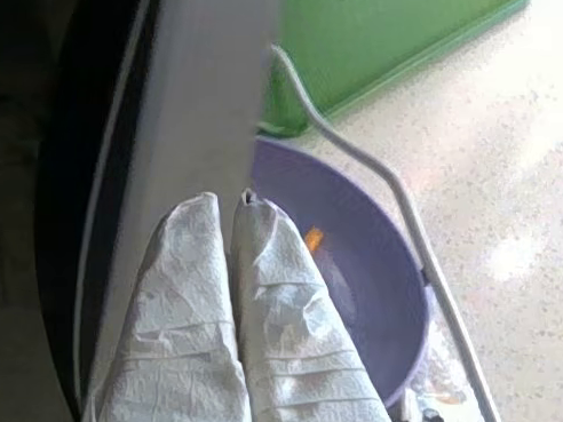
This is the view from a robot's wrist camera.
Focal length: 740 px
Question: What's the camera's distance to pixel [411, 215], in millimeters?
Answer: about 451 millimeters

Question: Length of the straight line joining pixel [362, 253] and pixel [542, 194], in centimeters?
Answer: about 15.6 centimeters

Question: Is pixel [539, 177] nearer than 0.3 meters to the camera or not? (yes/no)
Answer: no

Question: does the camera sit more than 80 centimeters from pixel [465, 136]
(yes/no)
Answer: no

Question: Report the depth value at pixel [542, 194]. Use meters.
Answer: about 0.511 meters

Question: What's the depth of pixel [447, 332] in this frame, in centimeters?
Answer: about 42.0 centimeters

